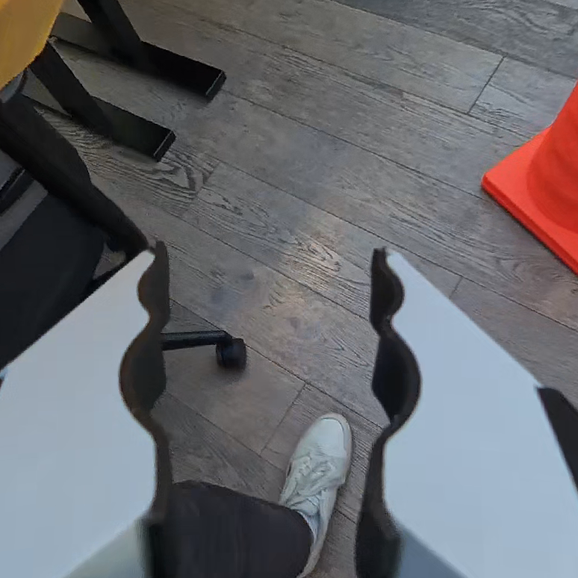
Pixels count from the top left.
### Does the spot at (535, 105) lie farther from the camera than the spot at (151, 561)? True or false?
true

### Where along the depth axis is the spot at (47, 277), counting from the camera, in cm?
76.1 cm

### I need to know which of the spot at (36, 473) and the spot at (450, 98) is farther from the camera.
the spot at (450, 98)

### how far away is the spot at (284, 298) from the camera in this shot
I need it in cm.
124.0 cm

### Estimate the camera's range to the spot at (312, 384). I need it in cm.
116.1 cm

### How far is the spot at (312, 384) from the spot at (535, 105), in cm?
74.7 cm

